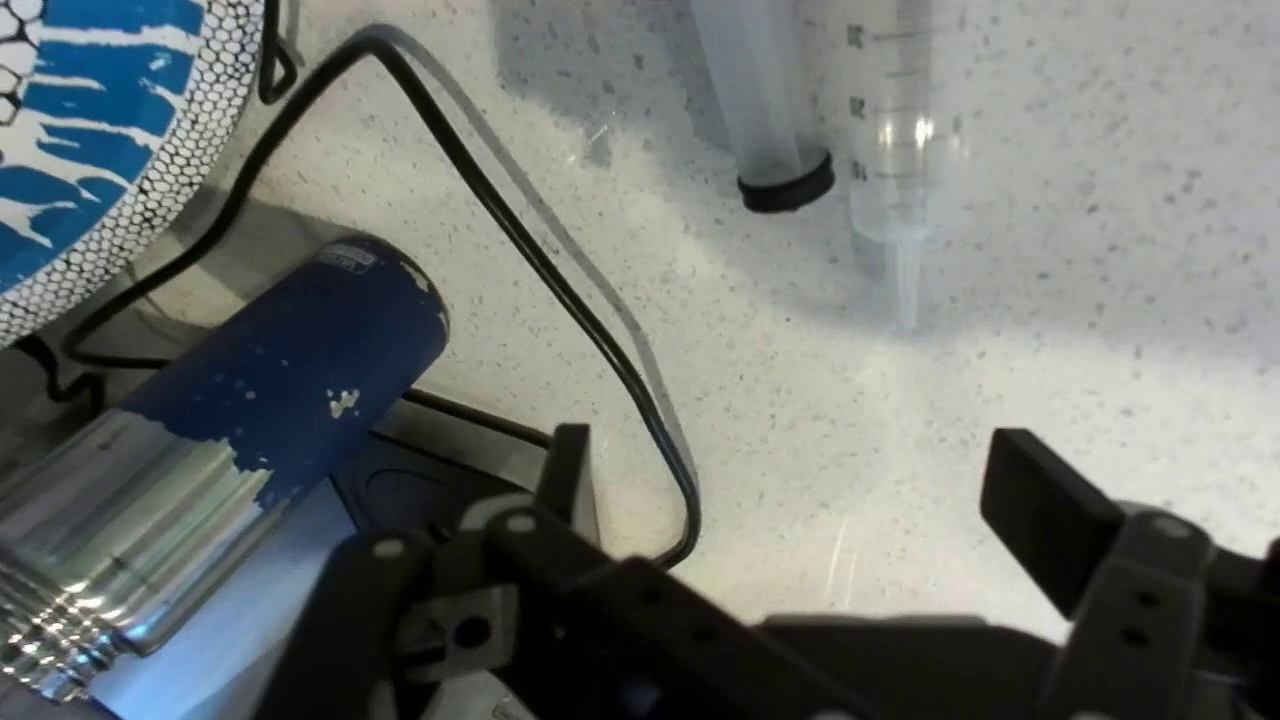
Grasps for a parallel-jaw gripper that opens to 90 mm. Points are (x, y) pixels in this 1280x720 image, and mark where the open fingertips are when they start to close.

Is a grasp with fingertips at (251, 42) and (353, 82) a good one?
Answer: Yes

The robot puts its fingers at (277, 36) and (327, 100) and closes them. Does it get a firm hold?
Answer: Yes

